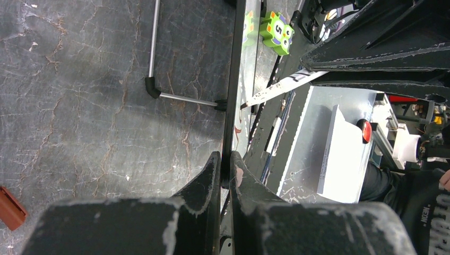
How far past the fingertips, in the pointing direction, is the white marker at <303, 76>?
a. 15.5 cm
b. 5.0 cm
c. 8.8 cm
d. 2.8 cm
b. 5.0 cm
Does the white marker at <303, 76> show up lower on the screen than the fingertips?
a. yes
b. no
b. no
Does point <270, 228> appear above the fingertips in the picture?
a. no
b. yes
a. no
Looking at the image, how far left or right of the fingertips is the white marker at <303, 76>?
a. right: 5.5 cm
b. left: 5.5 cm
a. right: 5.5 cm
